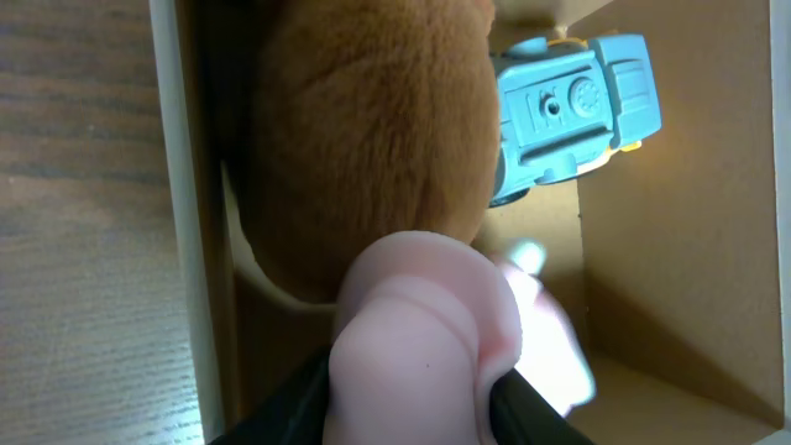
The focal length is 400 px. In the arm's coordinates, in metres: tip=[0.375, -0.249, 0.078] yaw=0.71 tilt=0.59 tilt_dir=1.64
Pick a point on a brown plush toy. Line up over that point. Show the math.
Brown plush toy: pixel (368, 165)
Where the gripper would land: (393, 365)
Offset right in the image ~ -0.006 m
Offset up in the image ~ 0.046 m
Image right, in the arm's axes = (cos(yaw), sin(yaw)) = (cos(0.71), sin(0.71)) = (0.758, 0.652)
Image up, in the arm's axes = (-sin(yaw), cos(yaw)) = (-0.652, 0.758)
Move = offset right * image right + offset up * image up = -0.006 * (0.758, 0.652) + 0.046 * (-0.652, 0.758) = (-0.035, 0.031) m
New position = tip + move = (0.375, -0.249) + (-0.035, 0.031) = (0.340, -0.218) m
Distance to move = sqrt((-0.035)**2 + 0.031**2) = 0.047 m
Lined up before moving (within 0.02 m)? 0.047 >= 0.02, so no
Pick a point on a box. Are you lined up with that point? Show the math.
Box: pixel (663, 233)
Where the gripper would land: (393, 365)
Offset right in the image ~ 0.138 m
Offset up in the image ~ 0.030 m
Image right, in the arm's axes = (cos(yaw), sin(yaw)) = (cos(0.71), sin(0.71)) = (0.758, 0.652)
Image up, in the arm's axes = (-sin(yaw), cos(yaw)) = (-0.652, 0.758)
Move = offset right * image right + offset up * image up = 0.138 * (0.758, 0.652) + 0.030 * (-0.652, 0.758) = (0.085, 0.113) m
New position = tip + move = (0.375, -0.249) + (0.085, 0.113) = (0.460, -0.136) m
Distance to move = sqrt(0.085**2 + 0.113**2) = 0.141 m
Lined up (within 0.02 m)? 0.141 >= 0.02, so no
